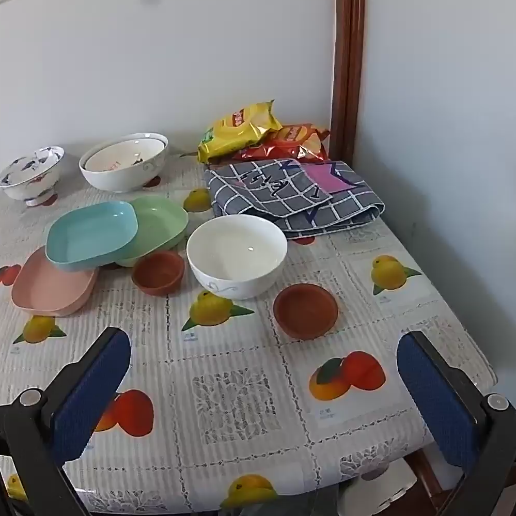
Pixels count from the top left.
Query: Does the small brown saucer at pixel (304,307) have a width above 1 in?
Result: Yes
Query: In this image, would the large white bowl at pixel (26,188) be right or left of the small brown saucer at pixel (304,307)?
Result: Left
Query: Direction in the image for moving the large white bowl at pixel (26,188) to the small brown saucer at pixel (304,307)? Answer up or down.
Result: Down
